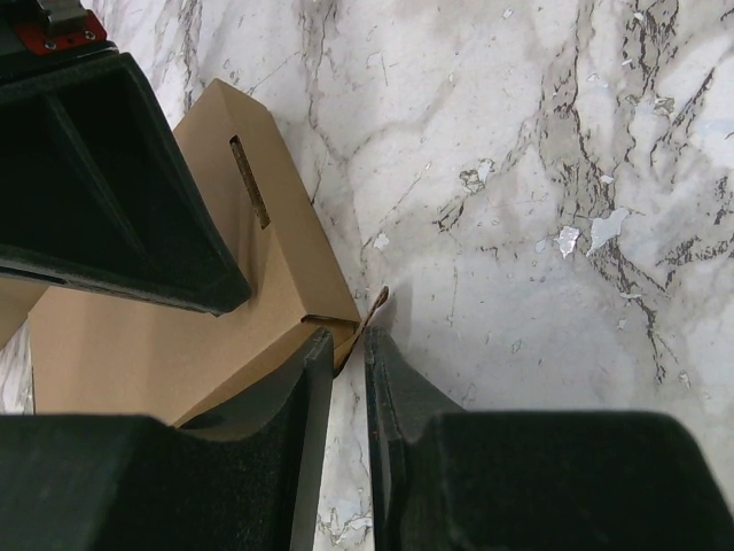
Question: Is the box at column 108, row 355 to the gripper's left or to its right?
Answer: left

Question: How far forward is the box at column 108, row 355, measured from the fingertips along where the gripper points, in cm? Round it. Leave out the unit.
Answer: 3

